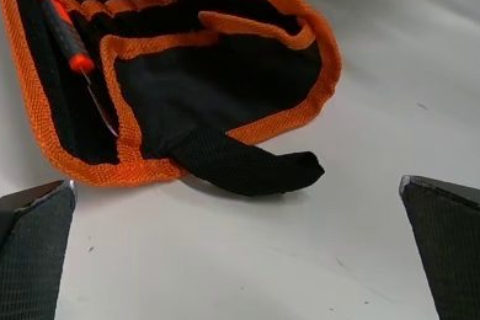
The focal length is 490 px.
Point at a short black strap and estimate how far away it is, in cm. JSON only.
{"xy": [243, 169], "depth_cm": 18.2}
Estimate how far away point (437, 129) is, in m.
0.217
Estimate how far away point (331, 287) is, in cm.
16.0
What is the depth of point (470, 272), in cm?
7.8
